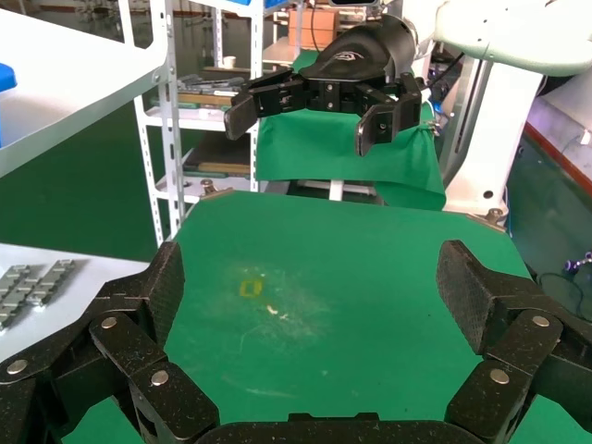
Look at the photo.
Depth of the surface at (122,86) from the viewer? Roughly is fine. Roughly 41cm from the viewpoint.
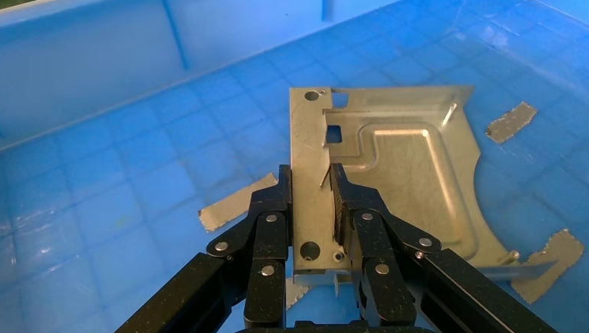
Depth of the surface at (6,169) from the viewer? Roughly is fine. Roughly 25cm from the viewpoint.
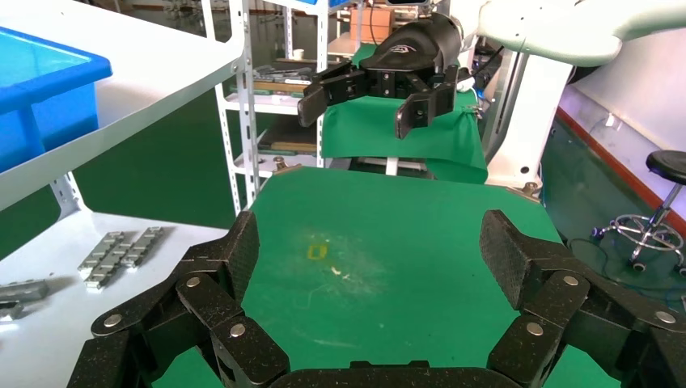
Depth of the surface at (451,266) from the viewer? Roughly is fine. Roughly 52cm from the viewpoint.
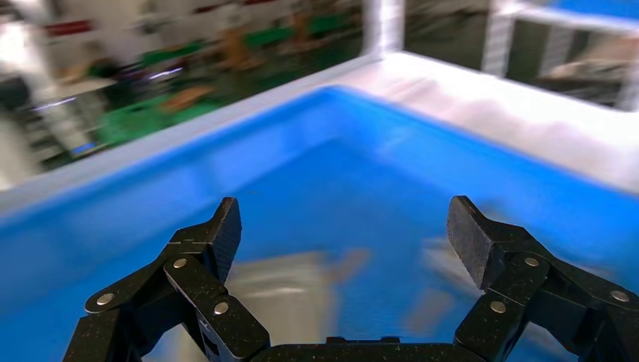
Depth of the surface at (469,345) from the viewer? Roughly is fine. Roughly 7cm from the viewpoint.
